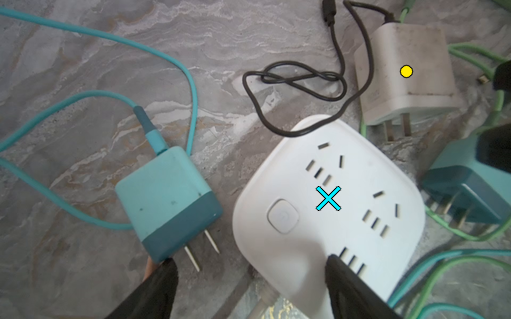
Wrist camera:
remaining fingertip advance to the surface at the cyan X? The axial distance from the jaws to the surface at the cyan X is 2.1 cm.
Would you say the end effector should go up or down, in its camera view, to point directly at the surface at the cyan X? To point right at the surface at the cyan X, the image-frame shift for the gripper is up.
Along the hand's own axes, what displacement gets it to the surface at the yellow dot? Getting the fingertips onto the surface at the yellow dot requires moving 10.2 cm to the right, 8.5 cm up and 6.5 cm forward.
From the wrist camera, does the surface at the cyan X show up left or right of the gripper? Relative to the gripper, the surface at the cyan X is on the right.
